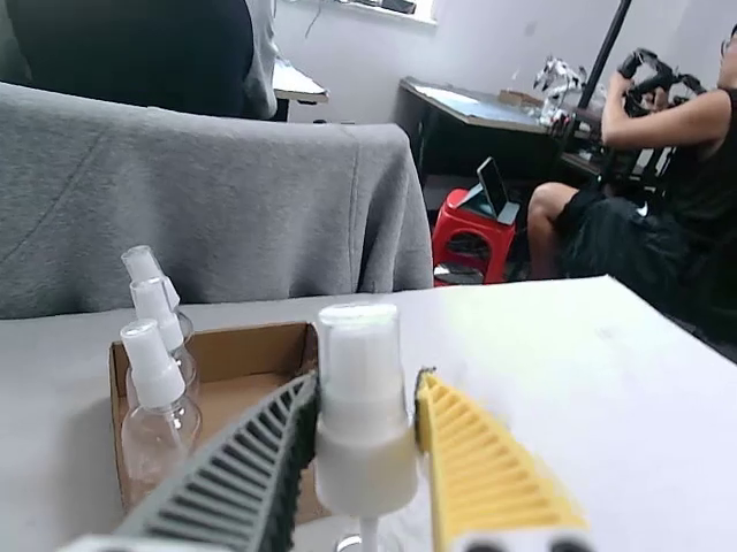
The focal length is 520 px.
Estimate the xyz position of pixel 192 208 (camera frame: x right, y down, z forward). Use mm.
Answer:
(-178, -70, 523)

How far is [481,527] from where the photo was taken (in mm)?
81

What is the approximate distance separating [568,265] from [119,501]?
1364 millimetres

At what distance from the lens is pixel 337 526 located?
36.9cm

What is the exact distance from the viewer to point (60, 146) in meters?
0.44

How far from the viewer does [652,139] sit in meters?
1.25

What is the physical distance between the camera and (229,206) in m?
0.53

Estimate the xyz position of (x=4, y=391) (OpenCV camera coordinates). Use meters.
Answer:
(-0.305, 0.095, 0.434)

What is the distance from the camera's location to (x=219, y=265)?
0.57 metres

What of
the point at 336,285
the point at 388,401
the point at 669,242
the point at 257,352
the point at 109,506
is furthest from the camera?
the point at 669,242

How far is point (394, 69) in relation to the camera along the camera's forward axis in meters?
2.30

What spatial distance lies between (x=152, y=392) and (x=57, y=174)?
0.27 meters

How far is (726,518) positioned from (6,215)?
67.6 cm

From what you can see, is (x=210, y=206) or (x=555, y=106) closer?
(x=210, y=206)

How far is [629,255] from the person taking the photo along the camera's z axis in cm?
132.7

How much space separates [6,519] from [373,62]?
2214mm

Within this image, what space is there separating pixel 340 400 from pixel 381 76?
2.36 meters

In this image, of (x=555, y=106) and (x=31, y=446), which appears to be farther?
(x=555, y=106)

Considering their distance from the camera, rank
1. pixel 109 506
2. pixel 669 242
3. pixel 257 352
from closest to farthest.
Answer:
pixel 109 506, pixel 257 352, pixel 669 242

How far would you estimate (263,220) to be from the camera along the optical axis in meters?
0.56

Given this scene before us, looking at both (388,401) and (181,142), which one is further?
(181,142)

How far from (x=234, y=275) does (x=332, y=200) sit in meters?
0.14

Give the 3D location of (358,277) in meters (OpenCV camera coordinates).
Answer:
(-0.015, 0.000, 0.664)
